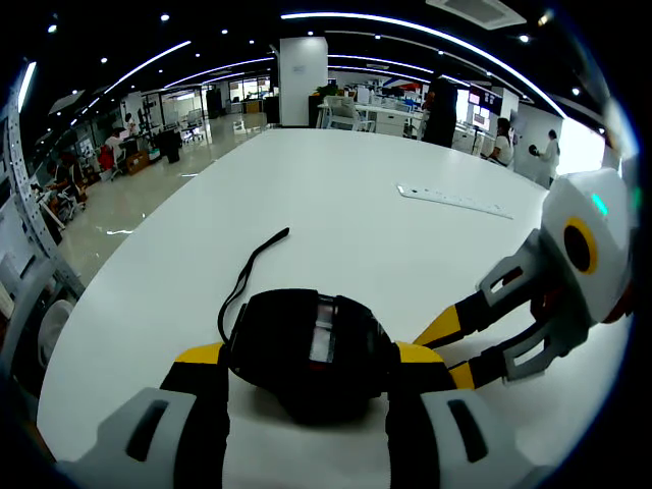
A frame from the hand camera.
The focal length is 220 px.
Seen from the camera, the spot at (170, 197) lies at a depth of 355mm.
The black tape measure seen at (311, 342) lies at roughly 78mm from the camera.
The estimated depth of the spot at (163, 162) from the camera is 3164mm.
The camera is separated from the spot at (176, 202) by 337mm.
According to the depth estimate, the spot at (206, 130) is 4046mm from the camera.
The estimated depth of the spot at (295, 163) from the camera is 463mm.
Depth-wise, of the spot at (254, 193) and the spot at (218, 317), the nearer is the spot at (218, 317).
